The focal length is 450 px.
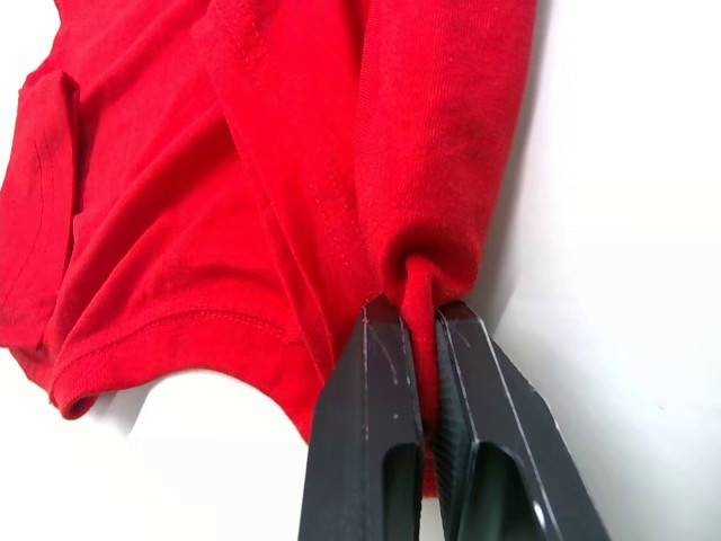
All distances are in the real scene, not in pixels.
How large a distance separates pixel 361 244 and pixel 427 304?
0.098ft

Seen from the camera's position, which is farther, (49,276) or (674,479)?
(49,276)

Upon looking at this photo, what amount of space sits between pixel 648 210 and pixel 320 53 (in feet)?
0.29

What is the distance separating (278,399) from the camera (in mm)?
116

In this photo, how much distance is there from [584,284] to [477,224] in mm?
27

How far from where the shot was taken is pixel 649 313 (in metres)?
0.09

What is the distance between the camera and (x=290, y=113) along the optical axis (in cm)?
12.1

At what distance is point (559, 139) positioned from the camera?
0.317 ft

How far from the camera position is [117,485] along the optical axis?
7.00 inches

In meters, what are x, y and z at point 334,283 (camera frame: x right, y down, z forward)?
(-0.006, 0.003, 0.104)

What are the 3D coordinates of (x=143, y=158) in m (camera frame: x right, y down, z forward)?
(-0.086, -0.044, 0.173)

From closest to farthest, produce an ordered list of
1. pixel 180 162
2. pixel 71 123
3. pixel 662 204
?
1. pixel 662 204
2. pixel 180 162
3. pixel 71 123

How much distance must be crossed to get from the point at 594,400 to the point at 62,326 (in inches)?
7.41

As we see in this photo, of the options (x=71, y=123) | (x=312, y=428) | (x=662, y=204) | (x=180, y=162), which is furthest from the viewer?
(x=71, y=123)

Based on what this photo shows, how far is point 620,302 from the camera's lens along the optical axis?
8.7 cm

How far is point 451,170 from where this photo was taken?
84 mm

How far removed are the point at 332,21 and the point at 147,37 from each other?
109mm

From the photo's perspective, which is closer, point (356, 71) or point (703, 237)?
point (703, 237)

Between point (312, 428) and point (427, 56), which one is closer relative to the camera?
point (312, 428)

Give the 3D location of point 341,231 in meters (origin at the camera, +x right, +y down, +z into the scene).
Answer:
(-0.005, -0.009, 0.104)

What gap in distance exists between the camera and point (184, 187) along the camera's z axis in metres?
0.15

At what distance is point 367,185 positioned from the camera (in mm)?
92

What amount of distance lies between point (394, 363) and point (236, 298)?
7.6 centimetres
